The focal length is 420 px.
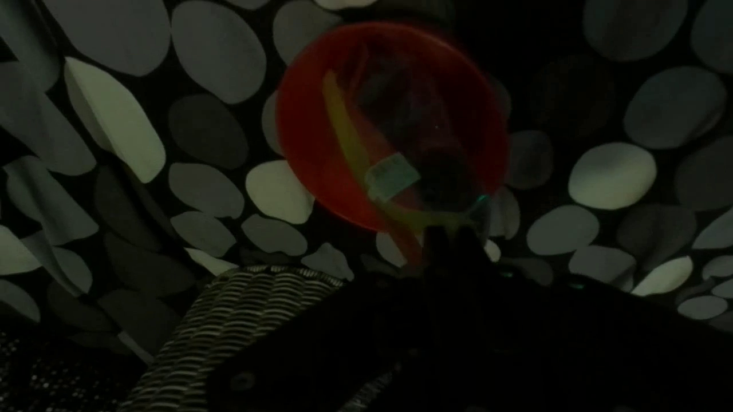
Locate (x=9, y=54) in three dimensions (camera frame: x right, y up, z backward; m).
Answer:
(-0.225, 0.096, -0.262)

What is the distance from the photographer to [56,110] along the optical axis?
0.282 meters

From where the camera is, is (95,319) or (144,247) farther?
(95,319)

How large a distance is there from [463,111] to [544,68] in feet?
0.142

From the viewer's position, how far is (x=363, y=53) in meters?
0.191

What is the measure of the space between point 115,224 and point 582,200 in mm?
346

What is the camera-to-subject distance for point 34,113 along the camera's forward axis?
289mm

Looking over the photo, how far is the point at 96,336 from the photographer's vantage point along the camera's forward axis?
1.497 ft

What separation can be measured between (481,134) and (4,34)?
0.287 meters

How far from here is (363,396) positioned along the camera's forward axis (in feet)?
0.386

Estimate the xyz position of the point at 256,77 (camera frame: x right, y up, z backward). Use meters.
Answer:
(-0.063, 0.074, -0.237)

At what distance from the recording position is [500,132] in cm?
20.3

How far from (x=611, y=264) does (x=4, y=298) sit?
544 millimetres

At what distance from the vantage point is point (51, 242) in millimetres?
371

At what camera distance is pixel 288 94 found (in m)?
0.213

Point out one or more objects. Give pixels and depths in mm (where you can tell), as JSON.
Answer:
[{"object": "red bowl", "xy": [306, 143], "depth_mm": 236}, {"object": "sunglasses", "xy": [350, 139]}]

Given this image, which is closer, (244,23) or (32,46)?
(244,23)

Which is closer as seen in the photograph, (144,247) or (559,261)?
(559,261)
